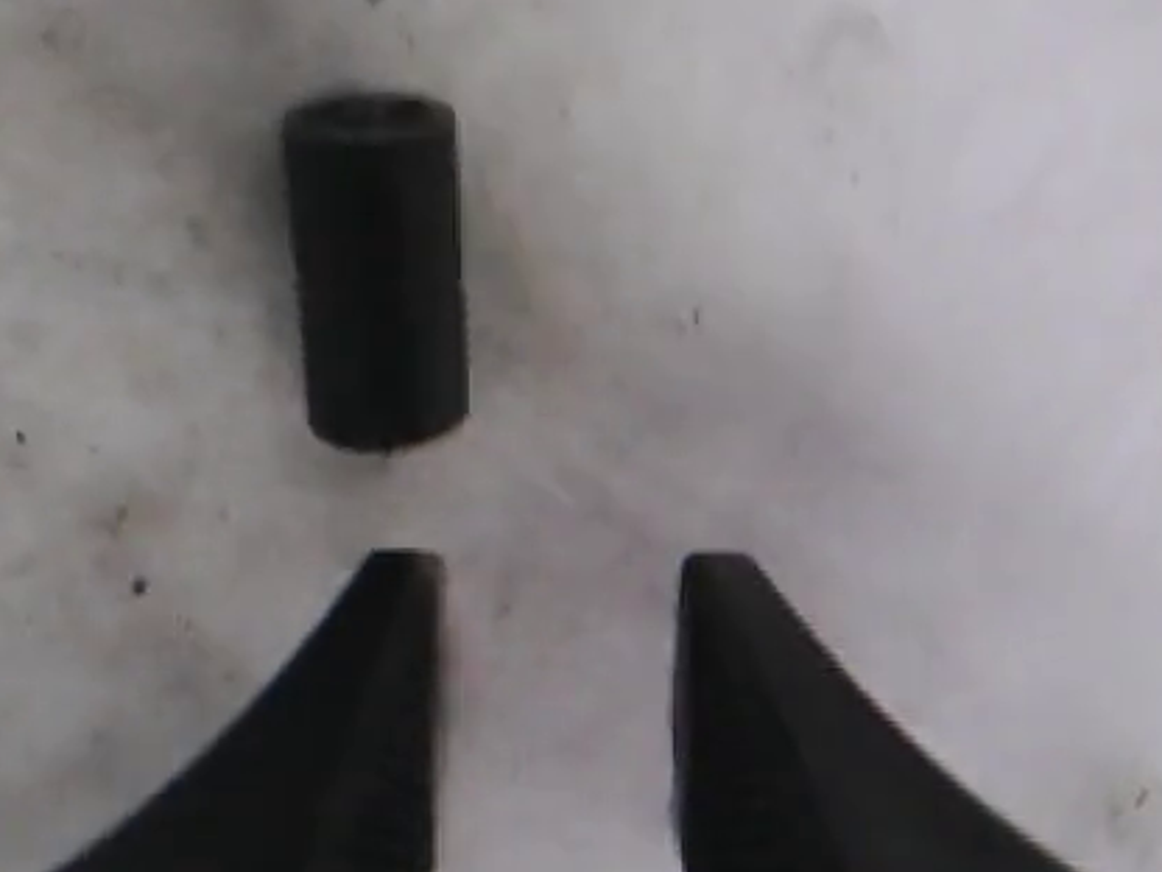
Checking: how far is the bench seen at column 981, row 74 from my camera right now? Answer in a sentence.
That's 0.189 meters.
What's the actual width across the sleeve? Answer in a sentence.
I'd estimate 0.017 meters.
The sleeve — how long is it? Answer in a sentence.
That's around 0.038 meters.
